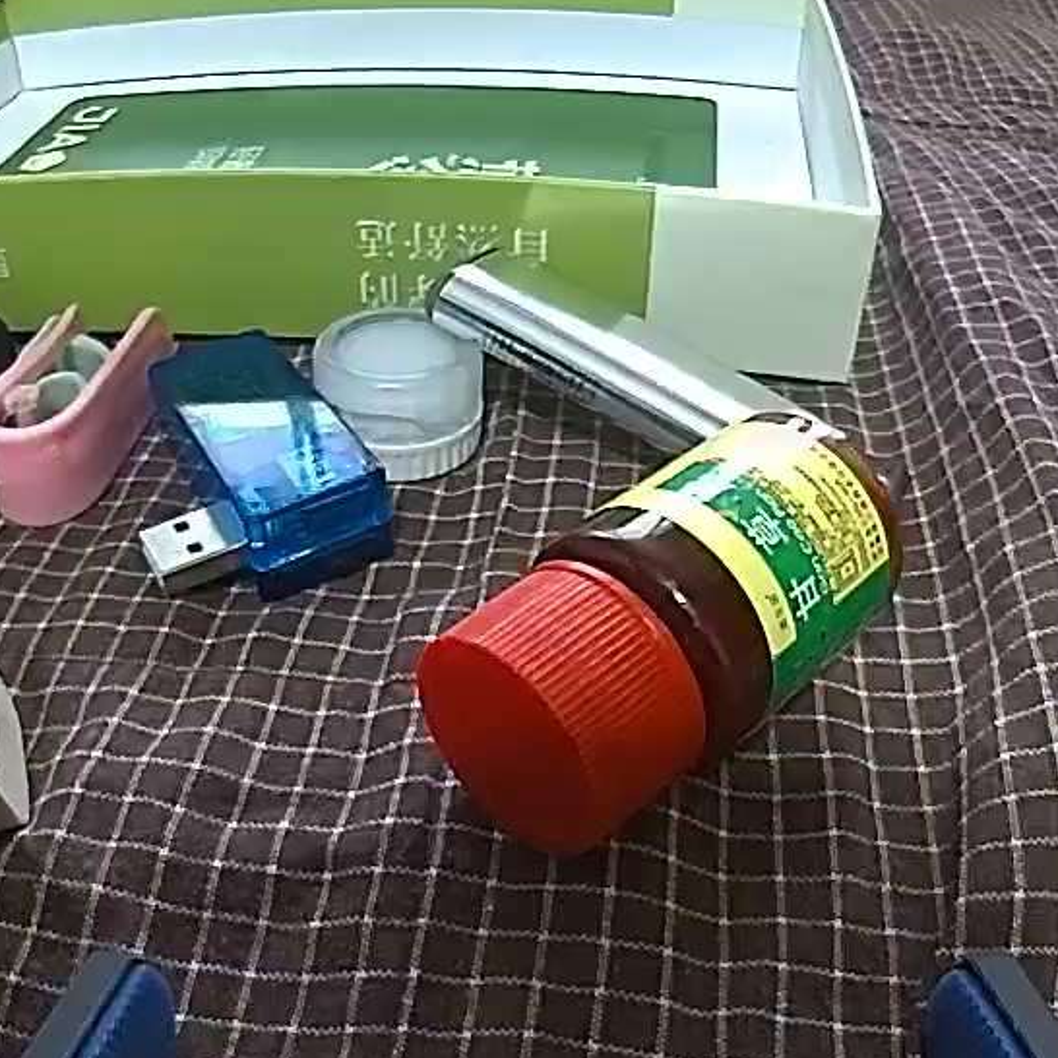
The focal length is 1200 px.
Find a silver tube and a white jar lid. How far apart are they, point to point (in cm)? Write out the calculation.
Silver tube: pixel (628, 363), depth ≈ 17.7 cm
White jar lid: pixel (405, 382), depth ≈ 17.7 cm
Gap across the image ≈ 3.4 cm
Depth gap = 17.7 - 17.7 = 0.0 cm
Total distance = √(gap across the image² + depth gap²) = √(3.4² + 0.0²) = 3.4 cm
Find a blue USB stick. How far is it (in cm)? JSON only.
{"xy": [270, 469], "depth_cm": 16.4}
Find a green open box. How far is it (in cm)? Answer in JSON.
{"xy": [163, 237], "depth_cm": 19.6}
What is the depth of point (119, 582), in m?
0.17
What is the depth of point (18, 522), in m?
0.18
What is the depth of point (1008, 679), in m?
0.15
